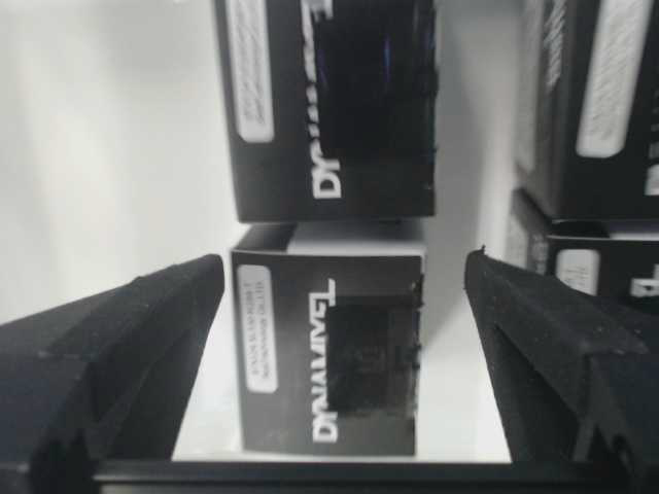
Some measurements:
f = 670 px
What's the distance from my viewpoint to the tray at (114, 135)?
20.7 cm.
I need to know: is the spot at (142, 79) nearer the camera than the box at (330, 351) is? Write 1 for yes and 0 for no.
0
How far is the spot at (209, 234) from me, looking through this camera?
21.5 cm.
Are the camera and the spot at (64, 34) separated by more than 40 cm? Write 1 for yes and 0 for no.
0
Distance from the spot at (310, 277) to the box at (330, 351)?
2.0 cm.
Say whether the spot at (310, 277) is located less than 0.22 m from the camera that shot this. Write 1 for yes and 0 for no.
1
